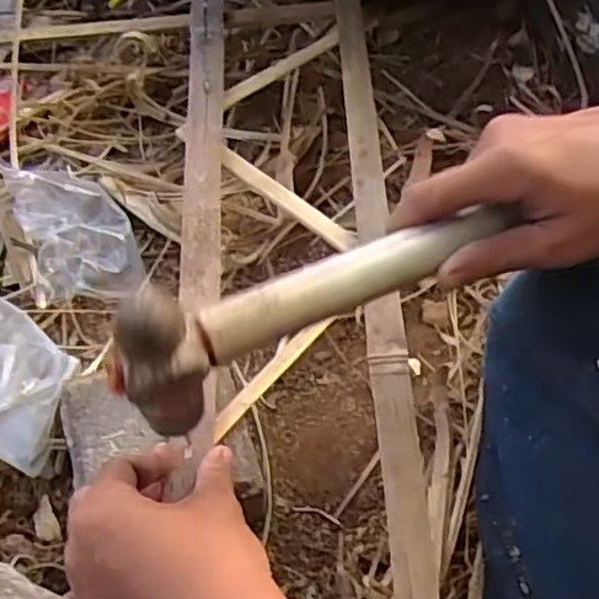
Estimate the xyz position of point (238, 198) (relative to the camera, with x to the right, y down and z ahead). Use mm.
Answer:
(-48, -78, 547)

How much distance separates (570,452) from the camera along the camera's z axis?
34.0cm

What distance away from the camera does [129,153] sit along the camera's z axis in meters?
0.60

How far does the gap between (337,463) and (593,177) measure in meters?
0.23

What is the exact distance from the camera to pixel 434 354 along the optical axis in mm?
495

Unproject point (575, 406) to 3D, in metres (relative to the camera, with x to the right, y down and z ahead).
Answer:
(0.131, 0.051, 0.341)

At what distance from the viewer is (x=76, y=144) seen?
0.59m

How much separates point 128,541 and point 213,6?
0.47 meters

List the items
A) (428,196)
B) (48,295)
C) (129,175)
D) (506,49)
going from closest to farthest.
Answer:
(428,196), (48,295), (129,175), (506,49)

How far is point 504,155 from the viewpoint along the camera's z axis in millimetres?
312

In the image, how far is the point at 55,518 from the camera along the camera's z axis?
1.376ft

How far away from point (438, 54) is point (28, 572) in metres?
0.55

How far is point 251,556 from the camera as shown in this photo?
0.29 meters

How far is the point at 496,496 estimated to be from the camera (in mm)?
395

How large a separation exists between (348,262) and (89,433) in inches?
7.18

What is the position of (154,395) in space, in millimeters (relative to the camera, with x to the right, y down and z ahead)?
(-58, 38, 279)

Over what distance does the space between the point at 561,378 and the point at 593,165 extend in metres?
0.10

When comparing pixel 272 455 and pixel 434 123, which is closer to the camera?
pixel 272 455

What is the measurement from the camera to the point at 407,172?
56.8 cm

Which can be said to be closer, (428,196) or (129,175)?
(428,196)

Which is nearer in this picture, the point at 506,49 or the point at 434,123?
the point at 434,123

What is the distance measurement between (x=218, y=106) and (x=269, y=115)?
0.10 meters

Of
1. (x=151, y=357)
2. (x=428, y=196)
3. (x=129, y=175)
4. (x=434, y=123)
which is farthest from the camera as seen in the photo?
(x=434, y=123)
